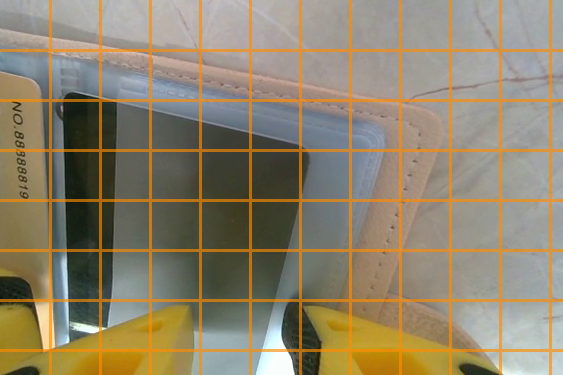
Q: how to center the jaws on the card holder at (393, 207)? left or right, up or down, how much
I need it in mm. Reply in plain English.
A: It needs 30 millimeters right and 31 millimeters up.
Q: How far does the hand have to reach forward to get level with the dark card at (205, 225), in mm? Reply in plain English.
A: I'd say 7 millimeters.
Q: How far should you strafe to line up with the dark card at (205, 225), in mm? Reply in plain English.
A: I'd say 9 millimeters left.
